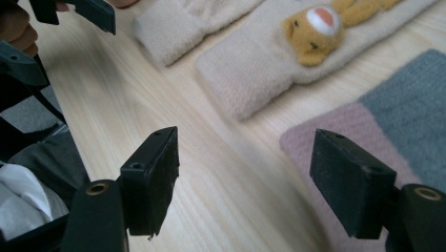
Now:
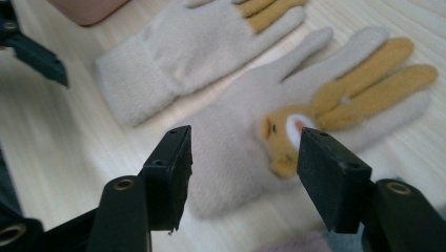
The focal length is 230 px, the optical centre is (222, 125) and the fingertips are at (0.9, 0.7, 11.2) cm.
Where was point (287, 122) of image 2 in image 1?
[307, 13]
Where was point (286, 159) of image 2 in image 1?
[311, 47]
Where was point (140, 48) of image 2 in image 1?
[171, 2]
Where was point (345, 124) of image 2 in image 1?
[365, 13]
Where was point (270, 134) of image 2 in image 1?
[293, 30]
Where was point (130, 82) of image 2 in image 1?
[165, 26]
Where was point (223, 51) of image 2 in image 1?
out of view
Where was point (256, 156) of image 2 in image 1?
[282, 57]
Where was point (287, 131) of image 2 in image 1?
[308, 19]
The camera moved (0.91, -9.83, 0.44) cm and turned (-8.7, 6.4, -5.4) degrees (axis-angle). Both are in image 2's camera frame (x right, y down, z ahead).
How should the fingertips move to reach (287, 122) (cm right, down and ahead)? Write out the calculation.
Same point in image 1: (307, 13)
Lens distortion: small
With the camera's turn undone = (307, 13) rotated by (8.7, -6.4, 5.4) degrees = (297, -20)
Shift in y = -20 - 122 = -142 px
Pixels from centre = -20 - 125 = -145 px
Depth = (focal length * move down - pixels from centre * move ahead) / shift = (230 * (-9.83) - (-145) * 0.44) / (-142) = (-2260.9 - (-63.8)) / (-142) = -2197.1 / (-142) = 15.5 cm
Right of the camera = (x - centre x) * depth / focal length = (287 - 222) * 15.5 / 230 = 4.4 cm
Down from the camera = (y - centre y) * depth / focal length = (122 - 125) * 15.5 / 230 = -0.2 cm
Offset = (right, down, depth) - fingertips = (4.4, -0.2, 15.5) - (0.9, 0.7, 11.2) = (3.5, -0.9, 4.3) cm
Between the fingers? no
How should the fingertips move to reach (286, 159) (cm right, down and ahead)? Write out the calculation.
Same point in image 1: (311, 47)
Lens distortion: small
With the camera's turn undone = (311, 47) rotated by (8.7, -6.4, 5.4) degrees = (296, 18)
Shift in y = 18 - 159 = -141 px
Pixels from centre = 18 - 125 = -107 px
Depth = (focal length * move down - pixels from centre * move ahead) / shift = (230 * (-9.83) - (-107) * 0.44) / (-141) = (-2260.9 - (-47.08)) / (-141) = -2213.82 / (-141) = 15.7 cm
Right of the camera = (x - centre x) * depth / focal length = (286 - 222) * 15.7 / 230 = 4.4 cm
Down from the camera = (y - centre y) * depth / focal length = (159 - 125) * 15.7 / 230 = 2.3 cm
Offset = (right, down, depth) - fingertips = (4.4, 2.3, 15.7) - (0.9, 0.7, 11.2) = (3.5, 1.6, 4.5) cm
Between the fingers? no
